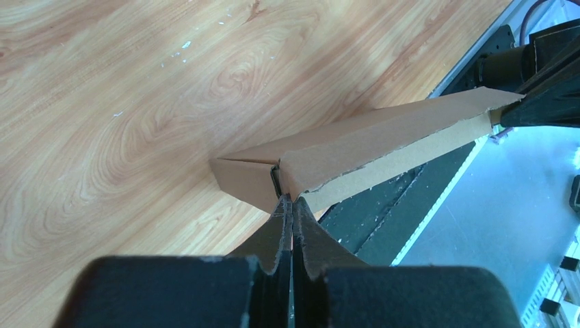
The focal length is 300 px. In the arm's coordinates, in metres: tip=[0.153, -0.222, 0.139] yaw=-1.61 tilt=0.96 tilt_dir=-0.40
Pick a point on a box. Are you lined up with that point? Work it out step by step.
Box: at (383, 137)
Going straight down, the gripper lands at: (225, 183)
Gap right in the image ~ 0.053 m
Gap up in the image ~ 0.035 m
Image right, in the arm's axes = (cos(yaw), sin(yaw)) = (cos(-1.61), sin(-1.61)) = (-0.039, -0.999)
Image up, in the arm's axes = (-sin(yaw), cos(yaw)) = (0.999, -0.039)
Move = gap right * image right + gap up * image up = 0.053 * (-0.039, -0.999) + 0.035 * (0.999, -0.039) = (0.033, -0.054) m
New position = tip + move = (0.153, -0.222) + (0.033, -0.054) = (0.186, -0.276) m
Length of the move = sqrt(0.033**2 + (-0.054)**2) = 0.063 m
Lined up (within 0.02 m)? 0.063 >= 0.02, so no
